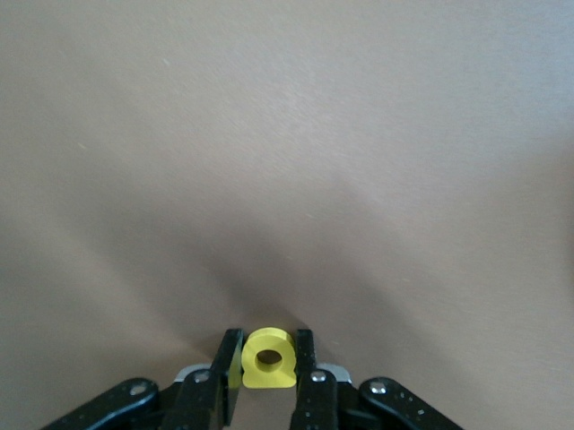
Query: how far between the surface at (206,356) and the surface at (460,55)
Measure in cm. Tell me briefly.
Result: My estimate is 17.2 centimetres.
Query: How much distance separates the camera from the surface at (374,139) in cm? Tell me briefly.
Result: Estimated at 14.7 centimetres.
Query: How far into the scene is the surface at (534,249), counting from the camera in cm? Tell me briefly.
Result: Estimated at 15.2 centimetres.
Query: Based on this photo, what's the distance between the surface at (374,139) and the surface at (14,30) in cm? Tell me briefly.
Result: Straight line: 15.7 centimetres.
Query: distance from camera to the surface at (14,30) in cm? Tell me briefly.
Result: It's about 14.4 centimetres away.
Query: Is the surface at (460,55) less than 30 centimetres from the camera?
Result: Yes.
